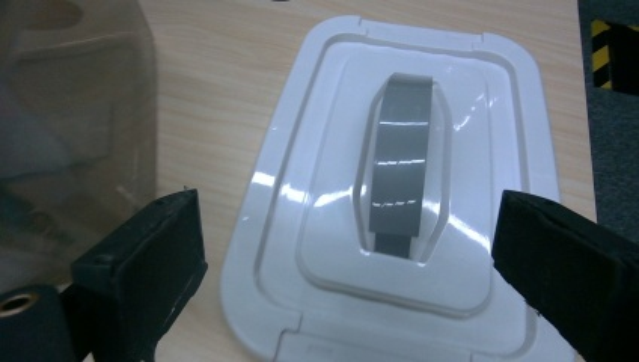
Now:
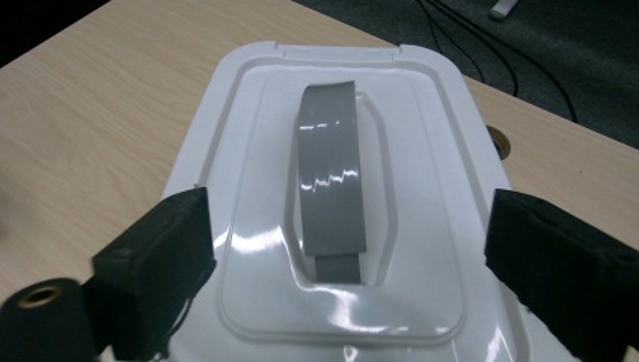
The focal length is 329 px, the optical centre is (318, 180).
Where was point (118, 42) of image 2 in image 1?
out of view
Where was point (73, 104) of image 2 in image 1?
out of view
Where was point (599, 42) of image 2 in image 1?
out of view
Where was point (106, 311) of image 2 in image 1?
on the gripper
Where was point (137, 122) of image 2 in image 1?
out of view
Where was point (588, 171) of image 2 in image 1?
out of view
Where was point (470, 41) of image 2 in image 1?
out of view
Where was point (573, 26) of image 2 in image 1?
out of view
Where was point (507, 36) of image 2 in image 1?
out of view
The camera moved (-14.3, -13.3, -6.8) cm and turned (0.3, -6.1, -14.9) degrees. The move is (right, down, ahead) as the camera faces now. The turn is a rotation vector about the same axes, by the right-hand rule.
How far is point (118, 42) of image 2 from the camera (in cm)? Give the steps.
Match in image 1: out of view, so can't triangulate
Depth by eye: about 44.0 cm
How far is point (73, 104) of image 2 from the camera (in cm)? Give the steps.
Match in image 1: out of view, so can't triangulate
Depth by eye: about 38.7 cm
